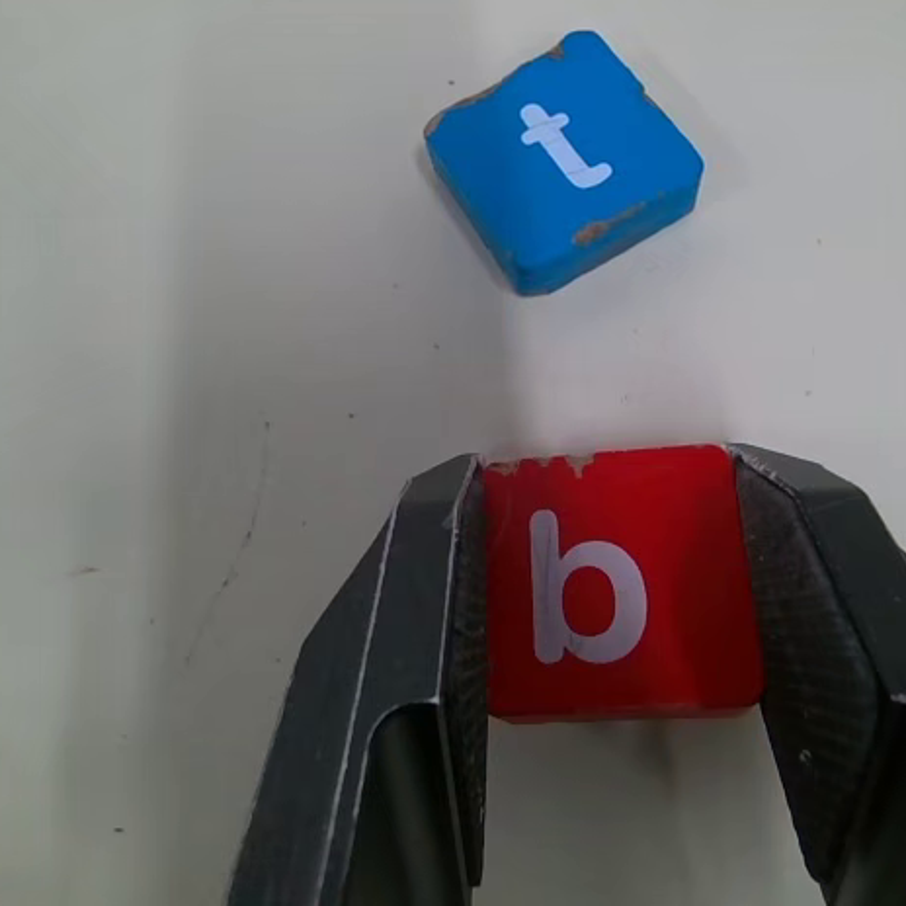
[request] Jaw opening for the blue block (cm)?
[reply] 3.4
